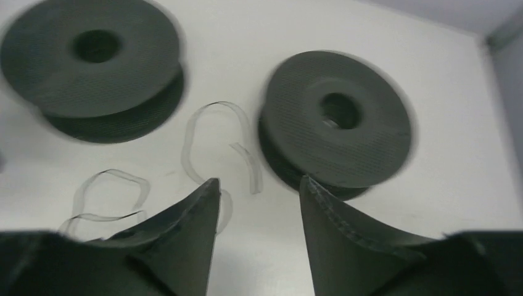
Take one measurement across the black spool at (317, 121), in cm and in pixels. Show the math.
Physical size ≈ 18.6 cm
Opposite edges: (263, 109), (411, 142)
Apparent size = √((411 − 263)² + (142 − 109)²) = 152 px
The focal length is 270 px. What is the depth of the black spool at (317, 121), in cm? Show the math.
Distance = focal length × physical size / apparent size = 270 × 18.6 / 152 = 33.0 cm
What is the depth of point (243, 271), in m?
0.29
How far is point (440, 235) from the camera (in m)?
0.35
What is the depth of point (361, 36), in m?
0.50
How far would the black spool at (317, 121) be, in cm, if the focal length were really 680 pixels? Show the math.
Distance = focal length × physical size / apparent size = 680 × 18.6 / 152 = 83.2 cm
